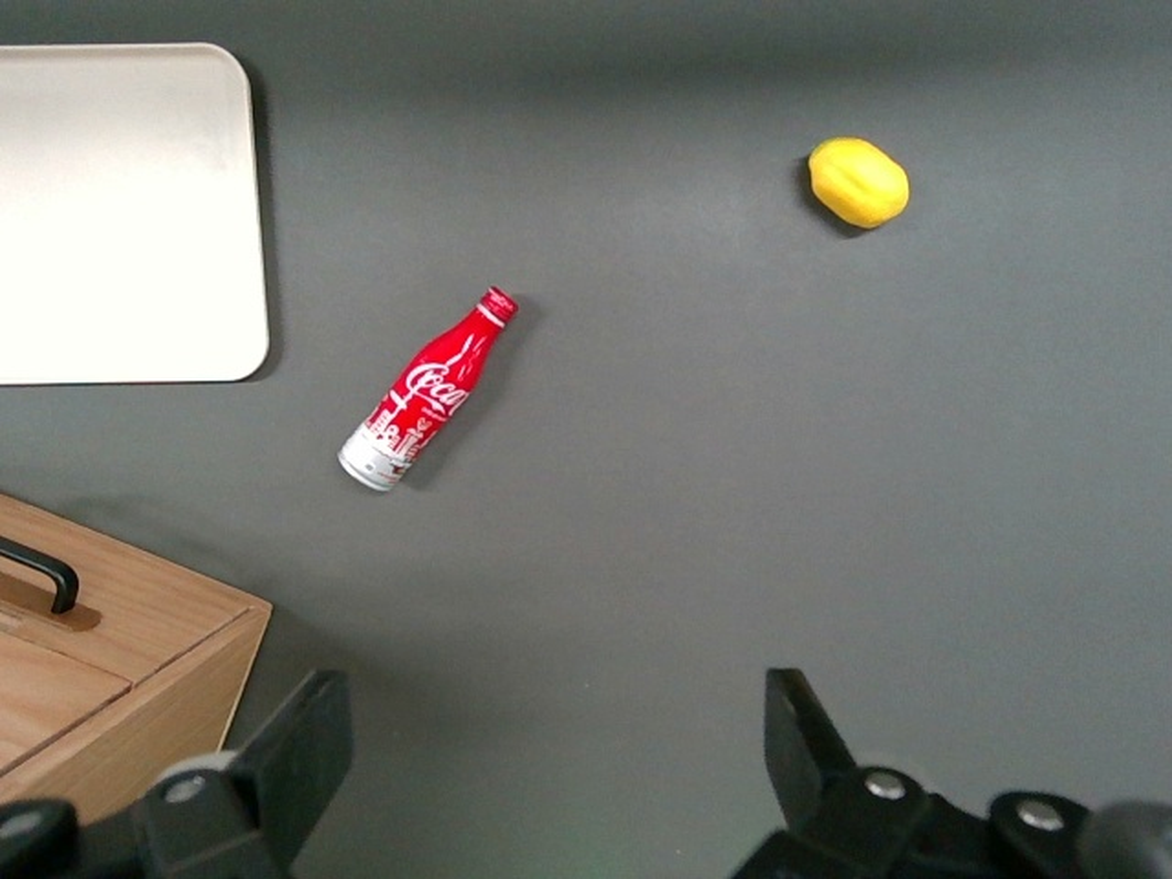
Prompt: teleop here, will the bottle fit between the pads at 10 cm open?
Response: yes

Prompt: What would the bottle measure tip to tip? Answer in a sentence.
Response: The longest visible dimension of the bottle is 18.9 cm.

